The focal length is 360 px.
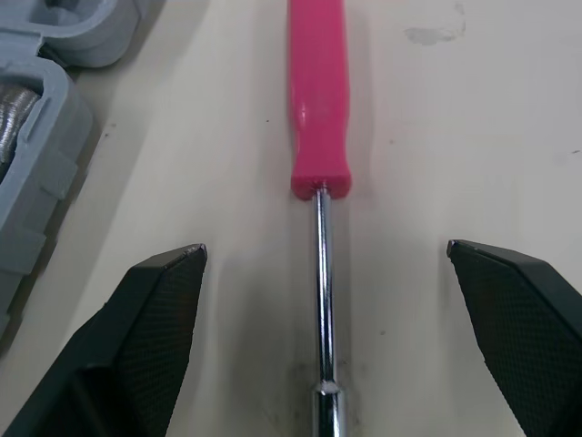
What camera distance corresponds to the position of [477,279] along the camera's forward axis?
3.29 inches

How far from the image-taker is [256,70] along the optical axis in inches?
5.01

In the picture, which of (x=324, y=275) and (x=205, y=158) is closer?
(x=324, y=275)

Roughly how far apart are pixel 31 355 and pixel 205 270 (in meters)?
0.052

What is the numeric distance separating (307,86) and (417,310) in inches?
2.84

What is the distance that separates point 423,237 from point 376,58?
0.067m

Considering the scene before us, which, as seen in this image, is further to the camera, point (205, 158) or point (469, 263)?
point (205, 158)

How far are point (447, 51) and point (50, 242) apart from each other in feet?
0.484

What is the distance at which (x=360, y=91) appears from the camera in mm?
123

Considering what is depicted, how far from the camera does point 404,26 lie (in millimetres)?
131

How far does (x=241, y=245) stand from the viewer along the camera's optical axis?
10.8 cm

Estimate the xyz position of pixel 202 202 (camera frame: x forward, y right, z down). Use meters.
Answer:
(0.112, -0.028, -0.006)

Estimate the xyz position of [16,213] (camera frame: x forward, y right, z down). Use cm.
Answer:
(9.5, -7.3, -0.2)

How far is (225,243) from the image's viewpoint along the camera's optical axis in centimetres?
10.8

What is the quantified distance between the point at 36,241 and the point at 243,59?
0.089m

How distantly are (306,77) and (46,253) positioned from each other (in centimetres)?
9.5

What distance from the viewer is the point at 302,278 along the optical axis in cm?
10.3

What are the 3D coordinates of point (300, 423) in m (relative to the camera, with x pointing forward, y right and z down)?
(0.092, 0.002, 0.053)

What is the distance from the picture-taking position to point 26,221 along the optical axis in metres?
0.098

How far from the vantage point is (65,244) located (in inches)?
4.27

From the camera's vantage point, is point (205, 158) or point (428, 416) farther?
point (205, 158)
